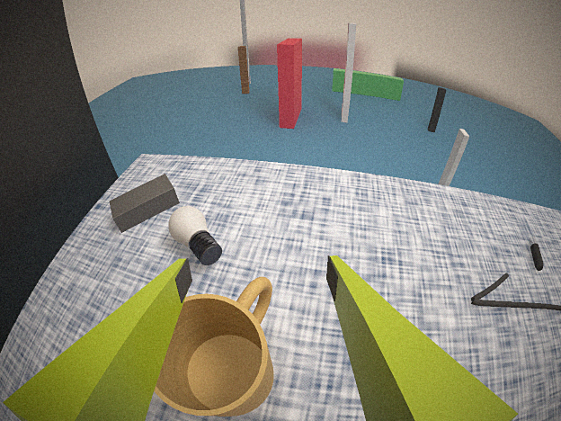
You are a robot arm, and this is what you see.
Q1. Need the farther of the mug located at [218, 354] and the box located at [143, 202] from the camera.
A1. My answer is the box.

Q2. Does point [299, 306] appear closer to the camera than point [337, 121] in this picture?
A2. Yes.

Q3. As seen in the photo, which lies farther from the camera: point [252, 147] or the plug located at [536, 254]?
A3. Farther: point [252, 147]

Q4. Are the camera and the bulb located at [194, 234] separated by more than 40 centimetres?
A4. No.

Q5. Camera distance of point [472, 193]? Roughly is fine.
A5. Close to 33 centimetres.

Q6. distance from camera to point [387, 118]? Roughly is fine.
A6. Approximately 234 centimetres.

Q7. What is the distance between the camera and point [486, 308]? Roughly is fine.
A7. Somewhere near 20 centimetres.

